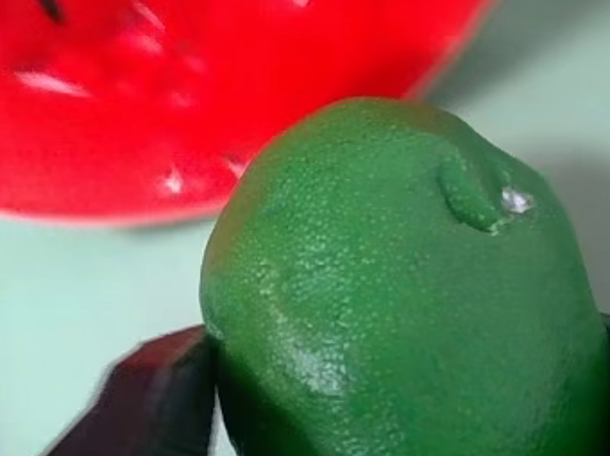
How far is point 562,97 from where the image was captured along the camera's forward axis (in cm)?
13.9

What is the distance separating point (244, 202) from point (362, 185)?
17mm

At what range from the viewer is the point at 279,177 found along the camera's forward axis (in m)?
0.090

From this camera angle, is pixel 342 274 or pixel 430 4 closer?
pixel 342 274

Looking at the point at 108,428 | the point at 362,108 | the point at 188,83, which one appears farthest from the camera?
the point at 188,83

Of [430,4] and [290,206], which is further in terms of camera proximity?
[430,4]

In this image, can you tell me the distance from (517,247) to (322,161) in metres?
0.026

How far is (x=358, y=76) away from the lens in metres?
0.126

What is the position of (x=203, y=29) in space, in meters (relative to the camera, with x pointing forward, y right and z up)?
(0.121, -0.017, 0.033)

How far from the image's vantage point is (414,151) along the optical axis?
8.8 cm

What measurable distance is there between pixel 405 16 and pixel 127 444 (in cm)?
8.4

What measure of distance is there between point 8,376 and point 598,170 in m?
0.138

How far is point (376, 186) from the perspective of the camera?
8.4cm

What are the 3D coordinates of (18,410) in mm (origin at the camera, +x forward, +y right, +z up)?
(161, -66, -42)

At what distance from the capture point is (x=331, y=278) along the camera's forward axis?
80 mm

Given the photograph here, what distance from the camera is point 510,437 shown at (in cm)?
7.2

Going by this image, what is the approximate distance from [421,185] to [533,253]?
16mm

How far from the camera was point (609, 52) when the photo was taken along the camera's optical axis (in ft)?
0.456

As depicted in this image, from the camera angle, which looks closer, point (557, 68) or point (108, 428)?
point (108, 428)

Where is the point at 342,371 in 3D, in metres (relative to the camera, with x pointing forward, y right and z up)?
(0.075, 0.004, -0.015)

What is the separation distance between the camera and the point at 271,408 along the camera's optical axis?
0.080 metres

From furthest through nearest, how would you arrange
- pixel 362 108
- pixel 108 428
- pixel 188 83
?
pixel 188 83
pixel 362 108
pixel 108 428
